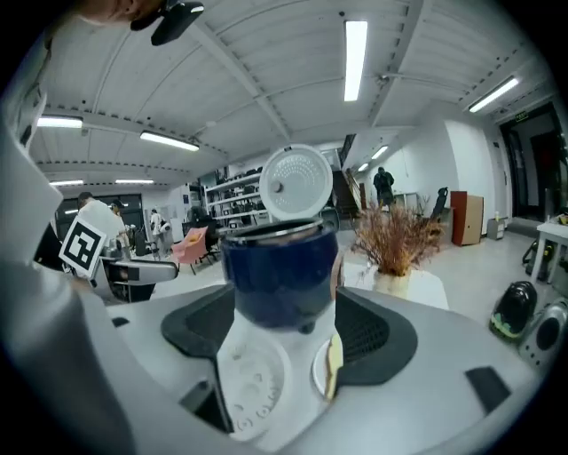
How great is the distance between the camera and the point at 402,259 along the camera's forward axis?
21.9 cm

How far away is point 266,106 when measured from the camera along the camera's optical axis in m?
1.734

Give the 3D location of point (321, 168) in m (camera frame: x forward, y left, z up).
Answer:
(0.392, -0.121, 0.168)

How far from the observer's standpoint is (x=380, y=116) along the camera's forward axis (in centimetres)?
206.8

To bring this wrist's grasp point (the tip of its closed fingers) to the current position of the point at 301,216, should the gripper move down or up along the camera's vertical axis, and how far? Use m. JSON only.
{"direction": "up", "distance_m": 0.072}

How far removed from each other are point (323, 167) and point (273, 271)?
34.1cm

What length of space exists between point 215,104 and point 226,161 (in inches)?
81.25

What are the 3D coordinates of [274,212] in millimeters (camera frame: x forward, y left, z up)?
(477, 30, 33)

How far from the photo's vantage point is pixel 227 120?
211.5 centimetres

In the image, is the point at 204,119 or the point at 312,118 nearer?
the point at 204,119

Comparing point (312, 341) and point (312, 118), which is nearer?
point (312, 341)

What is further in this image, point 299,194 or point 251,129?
point 251,129

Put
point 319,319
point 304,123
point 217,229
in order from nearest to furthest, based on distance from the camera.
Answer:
point 319,319
point 304,123
point 217,229

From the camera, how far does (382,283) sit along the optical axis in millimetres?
261

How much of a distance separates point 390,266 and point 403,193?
4.579m

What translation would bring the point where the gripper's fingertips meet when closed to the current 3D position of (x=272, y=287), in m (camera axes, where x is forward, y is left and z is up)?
(0.088, 0.010, -0.048)

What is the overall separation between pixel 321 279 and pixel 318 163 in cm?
34.2

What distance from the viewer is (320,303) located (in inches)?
8.41

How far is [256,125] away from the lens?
2497 mm

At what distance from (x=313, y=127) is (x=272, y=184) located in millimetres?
3226

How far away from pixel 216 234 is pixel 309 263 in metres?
3.323

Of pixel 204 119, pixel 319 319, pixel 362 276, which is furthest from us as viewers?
pixel 204 119

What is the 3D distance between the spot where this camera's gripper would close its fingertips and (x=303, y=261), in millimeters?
101

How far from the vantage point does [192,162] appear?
11.266 feet

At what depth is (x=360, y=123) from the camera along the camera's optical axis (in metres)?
2.441

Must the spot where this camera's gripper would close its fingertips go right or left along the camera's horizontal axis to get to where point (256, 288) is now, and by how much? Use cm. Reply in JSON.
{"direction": "left", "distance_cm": 3.5}

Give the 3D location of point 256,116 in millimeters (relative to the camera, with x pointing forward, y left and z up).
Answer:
(2193, 529, 2058)
